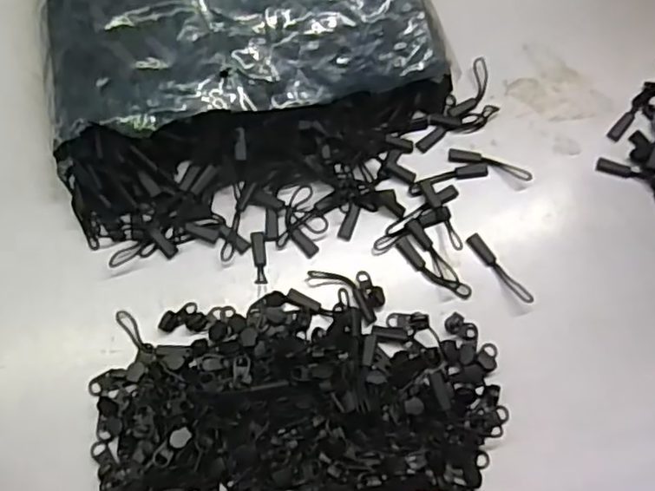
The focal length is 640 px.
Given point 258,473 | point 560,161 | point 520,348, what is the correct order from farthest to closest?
1. point 560,161
2. point 520,348
3. point 258,473

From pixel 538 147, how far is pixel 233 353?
269mm

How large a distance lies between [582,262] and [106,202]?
32.7cm

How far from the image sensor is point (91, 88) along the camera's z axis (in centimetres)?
41.1

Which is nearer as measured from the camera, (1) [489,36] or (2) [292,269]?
(2) [292,269]

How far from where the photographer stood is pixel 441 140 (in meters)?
0.476

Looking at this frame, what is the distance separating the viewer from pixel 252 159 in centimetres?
44.4

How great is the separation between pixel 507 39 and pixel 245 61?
0.753ft

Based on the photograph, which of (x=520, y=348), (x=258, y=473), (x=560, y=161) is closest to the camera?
(x=258, y=473)

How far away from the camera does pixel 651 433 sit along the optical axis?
412 mm

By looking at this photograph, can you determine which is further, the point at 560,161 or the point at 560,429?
the point at 560,161

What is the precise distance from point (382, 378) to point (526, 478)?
106mm

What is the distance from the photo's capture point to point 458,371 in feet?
1.347

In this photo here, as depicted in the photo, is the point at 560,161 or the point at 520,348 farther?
the point at 560,161

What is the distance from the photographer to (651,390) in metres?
0.421

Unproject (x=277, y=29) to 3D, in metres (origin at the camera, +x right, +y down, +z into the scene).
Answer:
(-0.033, -0.140, 0.412)

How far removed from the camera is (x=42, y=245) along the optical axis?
428 millimetres

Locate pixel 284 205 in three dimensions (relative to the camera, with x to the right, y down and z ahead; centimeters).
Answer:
(-3.0, -2.8, 44.4)

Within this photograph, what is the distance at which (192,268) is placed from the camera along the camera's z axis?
42.8 cm

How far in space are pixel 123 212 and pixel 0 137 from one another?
4.54 inches

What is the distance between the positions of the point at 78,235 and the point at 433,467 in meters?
0.276

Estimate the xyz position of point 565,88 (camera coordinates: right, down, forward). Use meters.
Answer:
(0.183, -0.121, 0.497)

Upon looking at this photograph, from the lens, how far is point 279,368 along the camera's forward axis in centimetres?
39.9
